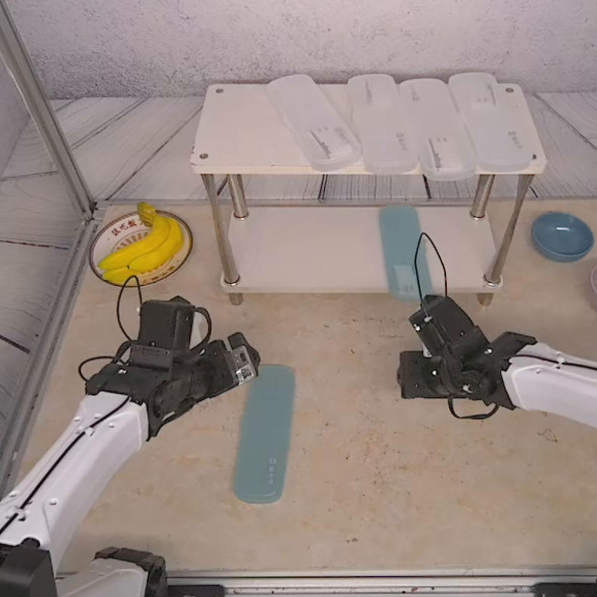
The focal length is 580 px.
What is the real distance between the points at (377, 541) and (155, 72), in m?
0.851
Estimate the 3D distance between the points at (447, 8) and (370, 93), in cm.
21.8
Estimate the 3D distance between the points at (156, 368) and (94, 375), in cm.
6.7
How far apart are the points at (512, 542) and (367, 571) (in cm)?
20.8
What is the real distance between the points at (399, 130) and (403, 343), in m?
0.388
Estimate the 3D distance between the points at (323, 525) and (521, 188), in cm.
56.0
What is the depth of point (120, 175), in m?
1.225
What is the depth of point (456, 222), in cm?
113.0
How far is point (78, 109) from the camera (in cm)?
109.9
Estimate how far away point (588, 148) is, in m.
1.177
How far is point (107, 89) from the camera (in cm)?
107.0
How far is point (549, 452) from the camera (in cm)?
89.5
